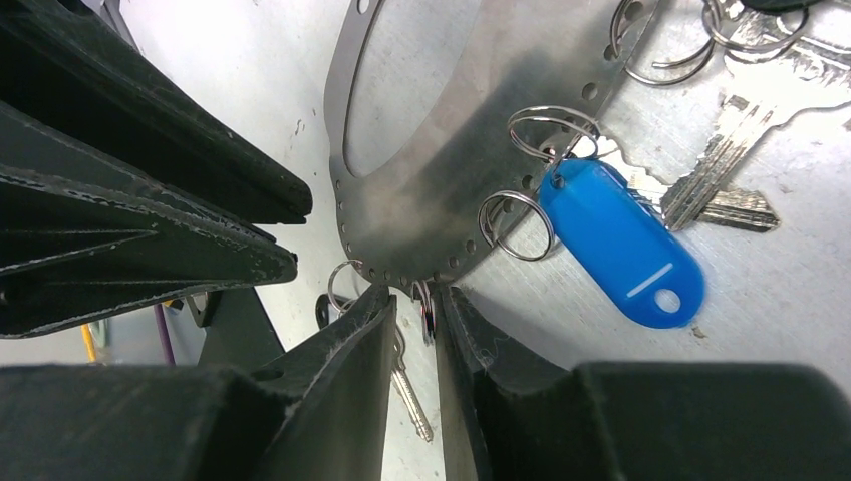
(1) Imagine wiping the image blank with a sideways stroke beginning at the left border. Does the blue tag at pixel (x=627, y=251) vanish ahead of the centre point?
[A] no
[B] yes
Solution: A
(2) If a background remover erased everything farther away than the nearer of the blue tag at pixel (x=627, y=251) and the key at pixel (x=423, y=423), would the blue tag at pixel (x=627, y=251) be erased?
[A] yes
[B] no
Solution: B
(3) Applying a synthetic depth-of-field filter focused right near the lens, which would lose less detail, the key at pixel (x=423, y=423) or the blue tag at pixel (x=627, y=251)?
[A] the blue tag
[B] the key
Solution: A
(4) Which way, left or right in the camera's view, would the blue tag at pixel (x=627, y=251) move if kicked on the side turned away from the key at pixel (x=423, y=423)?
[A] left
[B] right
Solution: A
